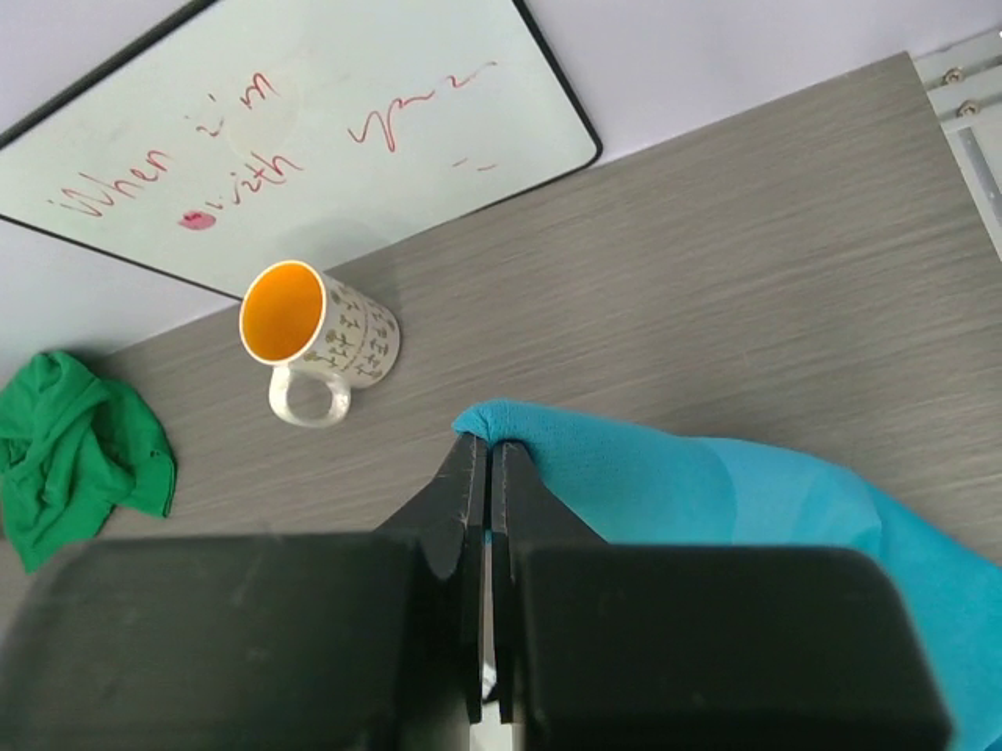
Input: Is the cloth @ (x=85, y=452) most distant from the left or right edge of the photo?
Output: Right.
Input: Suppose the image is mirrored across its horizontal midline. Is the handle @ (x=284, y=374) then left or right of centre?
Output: Left.
